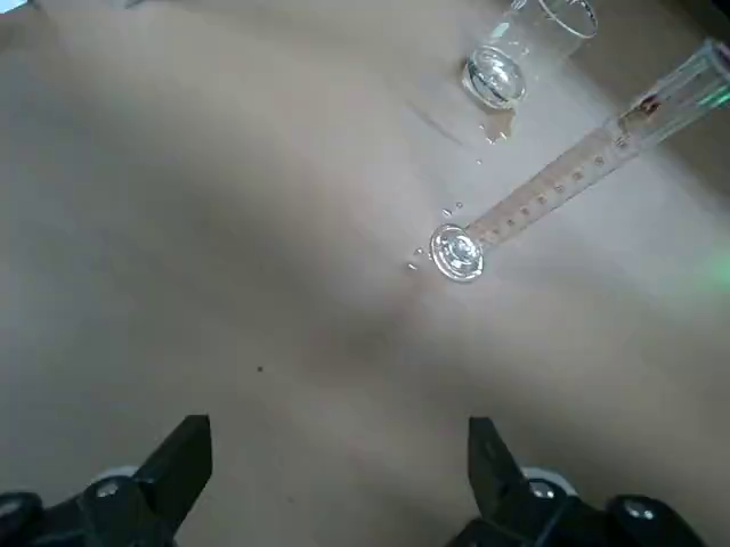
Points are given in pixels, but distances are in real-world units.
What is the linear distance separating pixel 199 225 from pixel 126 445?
0.15 metres

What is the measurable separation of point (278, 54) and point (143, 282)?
0.27 metres

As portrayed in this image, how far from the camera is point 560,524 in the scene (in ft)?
0.28

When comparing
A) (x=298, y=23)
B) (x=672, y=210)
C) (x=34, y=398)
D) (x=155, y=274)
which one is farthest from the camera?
(x=672, y=210)

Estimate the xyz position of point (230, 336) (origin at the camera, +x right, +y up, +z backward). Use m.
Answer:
(-0.093, -0.039, -0.302)

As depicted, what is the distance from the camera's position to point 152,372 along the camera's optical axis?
0.895ft

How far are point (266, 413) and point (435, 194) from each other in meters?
0.27

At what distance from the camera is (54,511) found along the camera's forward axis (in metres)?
0.10

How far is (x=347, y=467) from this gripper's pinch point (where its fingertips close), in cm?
16.4

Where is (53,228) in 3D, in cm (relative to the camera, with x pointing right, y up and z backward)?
(-20.1, 3.3, -28.1)

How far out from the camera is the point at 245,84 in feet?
1.30

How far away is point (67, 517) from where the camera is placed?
0.09 m

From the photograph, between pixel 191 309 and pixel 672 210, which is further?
pixel 672 210

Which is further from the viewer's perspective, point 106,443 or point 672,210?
point 672,210

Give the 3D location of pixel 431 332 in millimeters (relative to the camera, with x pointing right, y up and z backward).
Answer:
(55, -44, -375)

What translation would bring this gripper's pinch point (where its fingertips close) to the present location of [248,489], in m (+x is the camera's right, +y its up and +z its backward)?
(-0.065, -0.078, -0.114)

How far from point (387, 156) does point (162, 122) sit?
7.95 inches

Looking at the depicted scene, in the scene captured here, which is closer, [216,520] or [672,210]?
[216,520]

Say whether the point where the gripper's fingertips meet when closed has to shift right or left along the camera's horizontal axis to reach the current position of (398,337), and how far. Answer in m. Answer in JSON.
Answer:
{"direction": "right", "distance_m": 0.034}

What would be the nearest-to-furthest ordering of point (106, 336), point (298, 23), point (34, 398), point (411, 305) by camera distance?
point (34, 398), point (106, 336), point (411, 305), point (298, 23)

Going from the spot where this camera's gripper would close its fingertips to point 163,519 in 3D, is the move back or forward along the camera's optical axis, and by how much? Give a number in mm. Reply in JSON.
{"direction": "back", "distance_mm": 48}

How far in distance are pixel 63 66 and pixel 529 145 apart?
0.49 meters

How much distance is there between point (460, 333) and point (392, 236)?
104 millimetres

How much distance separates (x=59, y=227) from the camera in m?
0.28

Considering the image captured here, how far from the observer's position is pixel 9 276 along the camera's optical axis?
0.854 feet

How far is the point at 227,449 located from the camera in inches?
10.77

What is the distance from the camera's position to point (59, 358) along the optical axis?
0.26 metres
